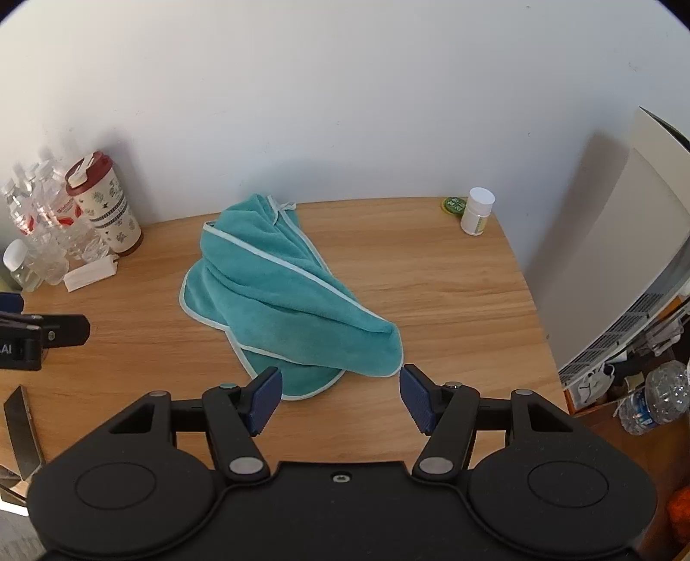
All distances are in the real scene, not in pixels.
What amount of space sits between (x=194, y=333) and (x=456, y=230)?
41.0cm

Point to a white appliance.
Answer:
(638, 242)

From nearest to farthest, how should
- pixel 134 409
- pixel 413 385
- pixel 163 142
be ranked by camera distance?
pixel 134 409 < pixel 413 385 < pixel 163 142

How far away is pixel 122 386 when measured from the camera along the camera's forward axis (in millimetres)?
356

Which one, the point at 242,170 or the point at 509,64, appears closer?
the point at 509,64

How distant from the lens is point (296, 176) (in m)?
0.48

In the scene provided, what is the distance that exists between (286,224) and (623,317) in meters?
0.57

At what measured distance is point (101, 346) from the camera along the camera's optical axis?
388mm

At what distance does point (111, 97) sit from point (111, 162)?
10.5 centimetres

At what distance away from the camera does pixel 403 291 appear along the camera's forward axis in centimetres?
42.4

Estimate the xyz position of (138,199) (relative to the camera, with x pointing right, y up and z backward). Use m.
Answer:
(-0.368, 0.175, -0.478)

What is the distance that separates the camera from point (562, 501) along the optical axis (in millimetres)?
40

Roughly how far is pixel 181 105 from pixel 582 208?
74.5 cm

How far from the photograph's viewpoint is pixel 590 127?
1.252ft

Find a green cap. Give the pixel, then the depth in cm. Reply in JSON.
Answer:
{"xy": [453, 205], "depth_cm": 49.8}

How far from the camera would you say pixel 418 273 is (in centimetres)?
43.8

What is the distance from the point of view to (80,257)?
45.9 centimetres

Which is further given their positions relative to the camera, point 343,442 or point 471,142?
point 471,142

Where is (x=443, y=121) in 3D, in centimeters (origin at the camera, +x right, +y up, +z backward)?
(14.4, 25.7, -41.1)

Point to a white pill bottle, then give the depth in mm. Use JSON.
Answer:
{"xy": [477, 212], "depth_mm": 439}
